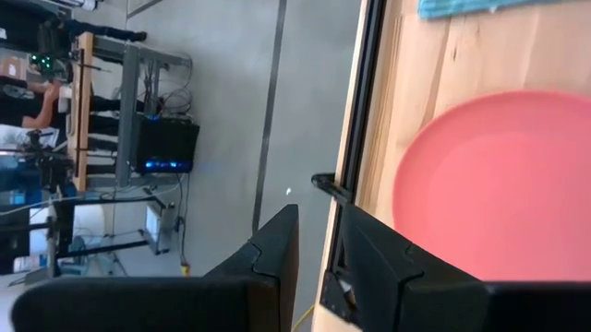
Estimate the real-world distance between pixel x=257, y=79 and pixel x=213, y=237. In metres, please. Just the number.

1.36

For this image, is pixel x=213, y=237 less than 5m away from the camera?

yes

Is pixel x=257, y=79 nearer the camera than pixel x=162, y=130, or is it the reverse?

pixel x=257, y=79

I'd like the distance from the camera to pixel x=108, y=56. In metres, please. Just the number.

2.56

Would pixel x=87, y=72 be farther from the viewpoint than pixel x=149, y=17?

no

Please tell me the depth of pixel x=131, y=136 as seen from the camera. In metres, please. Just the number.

2.54

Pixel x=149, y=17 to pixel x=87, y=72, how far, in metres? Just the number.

1.72

